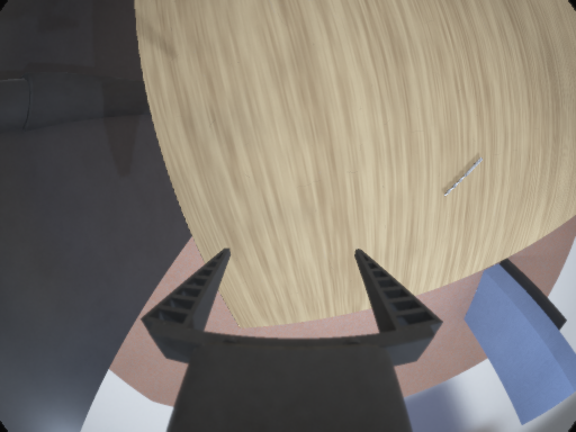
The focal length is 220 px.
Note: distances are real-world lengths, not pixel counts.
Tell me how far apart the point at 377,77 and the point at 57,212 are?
0.421m

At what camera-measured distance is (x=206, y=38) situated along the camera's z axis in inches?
5.06

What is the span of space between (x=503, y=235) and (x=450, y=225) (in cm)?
12.9

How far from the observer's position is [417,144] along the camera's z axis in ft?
0.540

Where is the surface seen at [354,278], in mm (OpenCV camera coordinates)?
(72, 68, 224)

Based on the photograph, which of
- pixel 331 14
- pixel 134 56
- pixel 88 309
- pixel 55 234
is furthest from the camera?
pixel 134 56

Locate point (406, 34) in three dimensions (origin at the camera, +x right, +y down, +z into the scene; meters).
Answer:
(0.102, -0.156, 0.123)

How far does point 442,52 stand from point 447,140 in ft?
0.283

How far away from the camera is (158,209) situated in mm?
460

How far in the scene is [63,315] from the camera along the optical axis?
0.164 meters

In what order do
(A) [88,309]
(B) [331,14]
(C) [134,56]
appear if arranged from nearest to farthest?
(B) [331,14] → (A) [88,309] → (C) [134,56]

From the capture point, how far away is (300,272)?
220mm

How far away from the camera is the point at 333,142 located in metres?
0.167

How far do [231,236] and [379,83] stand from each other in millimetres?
189

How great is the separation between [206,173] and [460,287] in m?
2.156

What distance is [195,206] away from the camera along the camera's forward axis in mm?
190

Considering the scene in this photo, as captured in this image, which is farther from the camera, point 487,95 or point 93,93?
point 93,93

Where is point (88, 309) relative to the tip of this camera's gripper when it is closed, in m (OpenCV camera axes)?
(-0.304, 0.122, 0.094)

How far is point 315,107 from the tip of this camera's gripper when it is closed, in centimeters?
11.2

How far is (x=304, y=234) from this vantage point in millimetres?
201

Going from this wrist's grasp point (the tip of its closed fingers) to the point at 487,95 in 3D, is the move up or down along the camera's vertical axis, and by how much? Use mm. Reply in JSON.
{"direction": "up", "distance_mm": 146}

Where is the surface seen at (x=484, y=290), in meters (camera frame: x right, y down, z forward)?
(1.810, 0.690, 1.368)

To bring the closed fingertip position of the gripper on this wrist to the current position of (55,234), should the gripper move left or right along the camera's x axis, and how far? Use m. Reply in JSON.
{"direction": "left", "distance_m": 0.329}

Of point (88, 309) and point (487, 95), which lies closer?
point (487, 95)

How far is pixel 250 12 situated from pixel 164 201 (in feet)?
1.586

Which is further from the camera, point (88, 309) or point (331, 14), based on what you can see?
point (88, 309)

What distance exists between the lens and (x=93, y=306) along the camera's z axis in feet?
0.738
